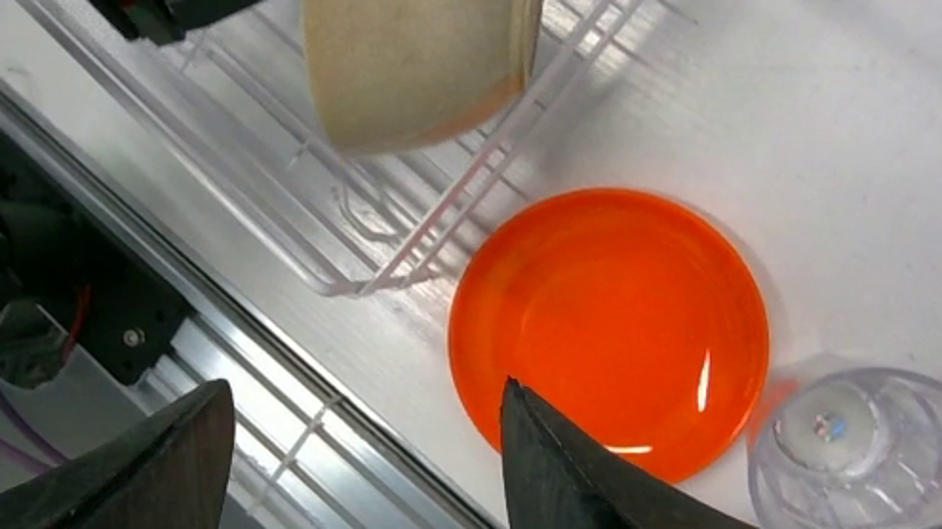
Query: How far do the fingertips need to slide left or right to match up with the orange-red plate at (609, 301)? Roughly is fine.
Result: 113 millimeters right
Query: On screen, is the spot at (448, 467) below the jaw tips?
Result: yes
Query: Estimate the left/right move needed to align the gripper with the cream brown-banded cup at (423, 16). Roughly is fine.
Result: 14 millimeters right
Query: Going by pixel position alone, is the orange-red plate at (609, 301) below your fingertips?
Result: no
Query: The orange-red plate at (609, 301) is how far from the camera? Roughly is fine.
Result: 371 millimeters
